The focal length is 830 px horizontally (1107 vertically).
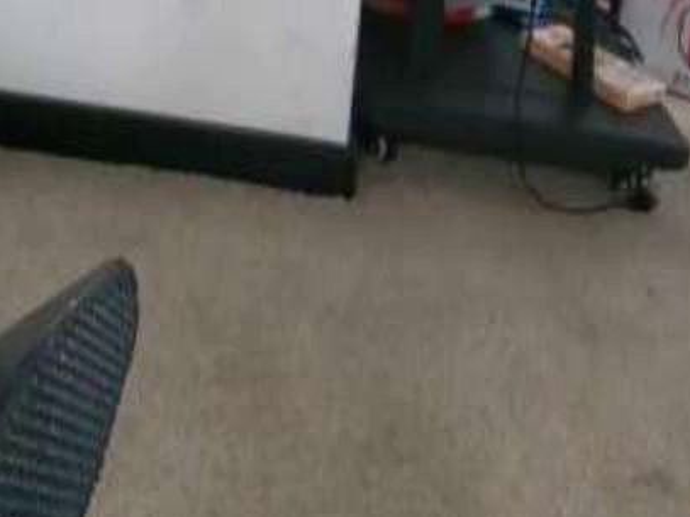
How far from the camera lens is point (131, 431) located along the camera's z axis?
0.627 meters

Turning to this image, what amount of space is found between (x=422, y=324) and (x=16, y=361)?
0.681 m

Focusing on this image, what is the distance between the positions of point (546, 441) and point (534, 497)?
0.055 m

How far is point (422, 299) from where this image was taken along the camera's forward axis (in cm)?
79.1

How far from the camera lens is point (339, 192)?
35.69 inches

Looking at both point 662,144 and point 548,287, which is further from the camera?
point 662,144

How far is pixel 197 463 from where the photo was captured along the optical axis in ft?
2.002

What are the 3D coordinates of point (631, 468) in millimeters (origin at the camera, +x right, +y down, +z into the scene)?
(232, 128, 659)

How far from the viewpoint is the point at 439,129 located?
0.939 metres

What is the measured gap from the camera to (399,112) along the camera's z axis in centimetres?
93.0

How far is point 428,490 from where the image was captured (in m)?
0.615

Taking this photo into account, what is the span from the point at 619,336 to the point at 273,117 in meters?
0.392

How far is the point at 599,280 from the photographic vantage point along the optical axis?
859 mm

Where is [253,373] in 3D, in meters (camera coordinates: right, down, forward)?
(-0.072, 0.071, 0.687)

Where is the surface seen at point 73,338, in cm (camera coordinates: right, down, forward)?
(-3.2, 0.7, 10.2)

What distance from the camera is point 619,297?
2.765 feet

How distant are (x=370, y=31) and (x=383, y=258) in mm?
313

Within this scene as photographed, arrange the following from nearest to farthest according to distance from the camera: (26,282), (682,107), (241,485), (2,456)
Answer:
(2,456) → (241,485) → (26,282) → (682,107)

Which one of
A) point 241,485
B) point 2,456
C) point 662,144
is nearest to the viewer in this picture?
point 2,456

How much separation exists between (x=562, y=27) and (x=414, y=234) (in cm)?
40.5

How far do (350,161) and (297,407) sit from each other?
28.7cm

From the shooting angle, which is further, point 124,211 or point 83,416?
point 124,211

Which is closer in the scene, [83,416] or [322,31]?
[83,416]
